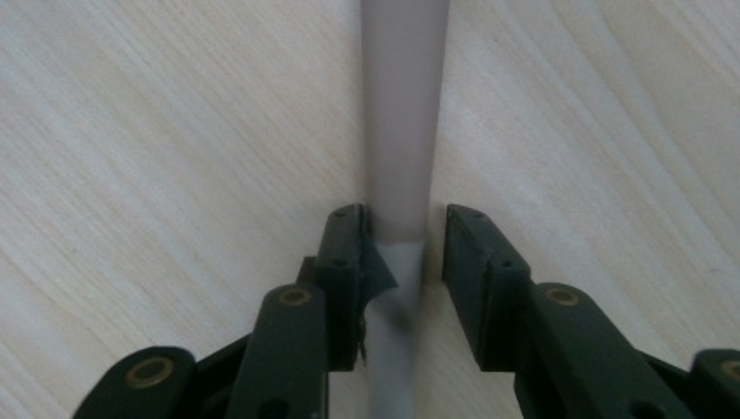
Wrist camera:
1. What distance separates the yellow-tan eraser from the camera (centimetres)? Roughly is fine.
Not in view.
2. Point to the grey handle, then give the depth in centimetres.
(400, 123), 8 cm
